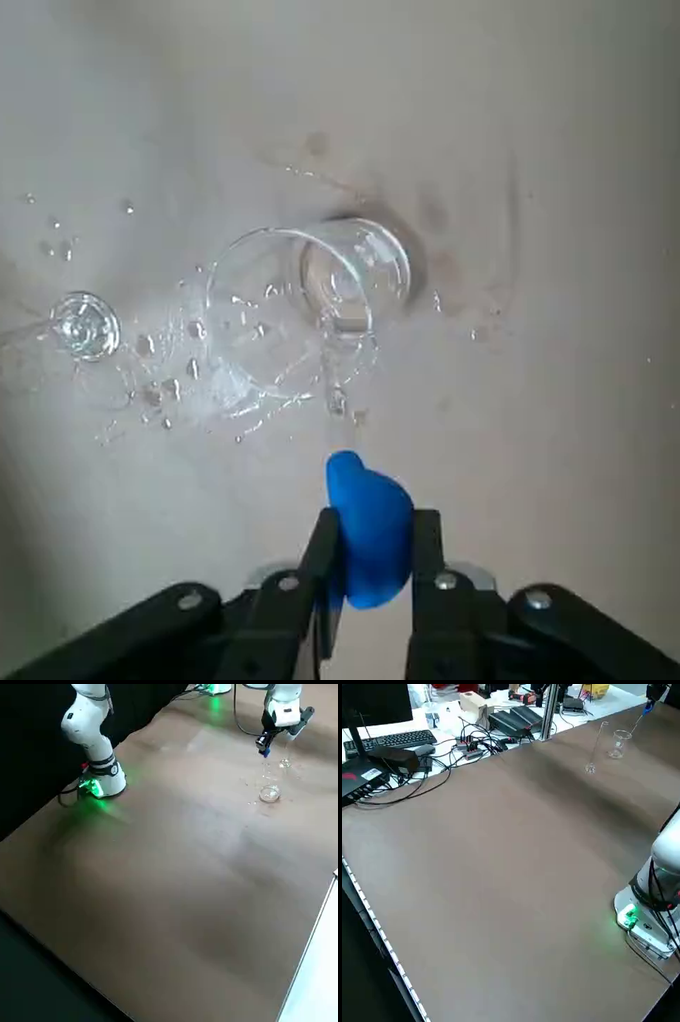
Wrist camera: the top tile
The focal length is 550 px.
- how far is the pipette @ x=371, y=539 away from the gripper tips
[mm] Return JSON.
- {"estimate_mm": 20}
